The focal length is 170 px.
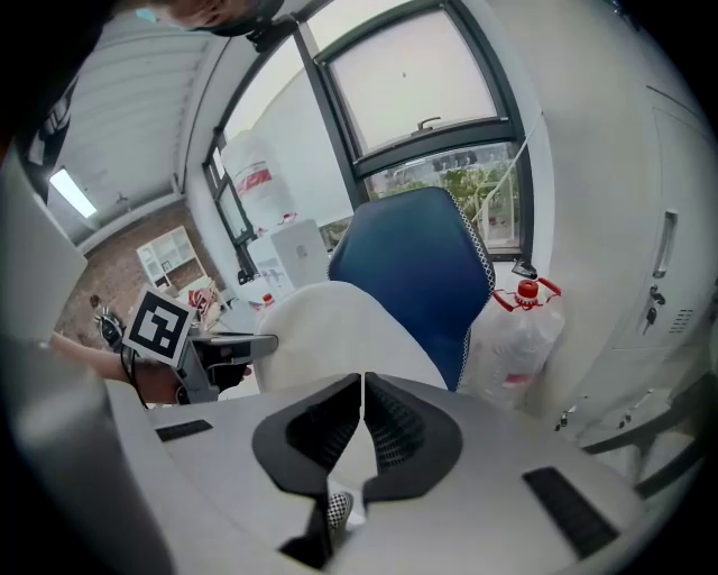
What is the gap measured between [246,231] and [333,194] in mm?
1794

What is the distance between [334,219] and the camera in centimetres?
133.0

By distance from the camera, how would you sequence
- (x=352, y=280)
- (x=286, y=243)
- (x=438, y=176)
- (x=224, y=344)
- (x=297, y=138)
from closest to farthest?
(x=224, y=344) < (x=352, y=280) < (x=286, y=243) < (x=438, y=176) < (x=297, y=138)

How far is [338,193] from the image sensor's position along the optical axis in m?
1.17

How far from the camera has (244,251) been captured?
253.8 centimetres

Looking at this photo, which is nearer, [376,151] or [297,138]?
[376,151]

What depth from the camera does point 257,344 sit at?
0.671 ft

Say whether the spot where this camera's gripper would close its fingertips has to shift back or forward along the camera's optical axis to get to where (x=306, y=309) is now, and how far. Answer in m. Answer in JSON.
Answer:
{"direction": "forward", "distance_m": 0.159}

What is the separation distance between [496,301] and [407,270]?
0.35 meters

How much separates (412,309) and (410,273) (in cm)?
10.8

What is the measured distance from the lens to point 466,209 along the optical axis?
0.86 metres

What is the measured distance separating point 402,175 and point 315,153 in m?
0.67

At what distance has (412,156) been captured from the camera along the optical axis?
30.62 inches

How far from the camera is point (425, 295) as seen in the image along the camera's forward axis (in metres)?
0.41

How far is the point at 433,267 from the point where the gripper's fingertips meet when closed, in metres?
0.33

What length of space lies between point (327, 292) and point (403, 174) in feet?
3.25

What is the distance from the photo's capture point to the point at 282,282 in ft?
2.62

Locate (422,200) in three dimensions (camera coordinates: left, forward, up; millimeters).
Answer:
(-146, 372, 207)

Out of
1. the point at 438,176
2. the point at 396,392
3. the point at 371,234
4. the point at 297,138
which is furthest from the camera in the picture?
the point at 297,138

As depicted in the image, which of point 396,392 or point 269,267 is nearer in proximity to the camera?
point 396,392

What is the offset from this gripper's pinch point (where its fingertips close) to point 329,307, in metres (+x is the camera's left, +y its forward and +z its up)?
(0.047, 0.171, 0.019)

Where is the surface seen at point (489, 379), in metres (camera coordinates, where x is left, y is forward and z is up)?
(-0.471, 0.494, -0.340)

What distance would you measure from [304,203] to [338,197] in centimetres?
38.4

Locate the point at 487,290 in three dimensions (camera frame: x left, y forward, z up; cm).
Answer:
(-24.1, 28.4, -0.7)

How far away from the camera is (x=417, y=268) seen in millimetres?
398

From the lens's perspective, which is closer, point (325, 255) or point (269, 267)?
point (269, 267)

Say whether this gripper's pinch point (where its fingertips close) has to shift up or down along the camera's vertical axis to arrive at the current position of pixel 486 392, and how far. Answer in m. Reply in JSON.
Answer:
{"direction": "down", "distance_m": 0.352}
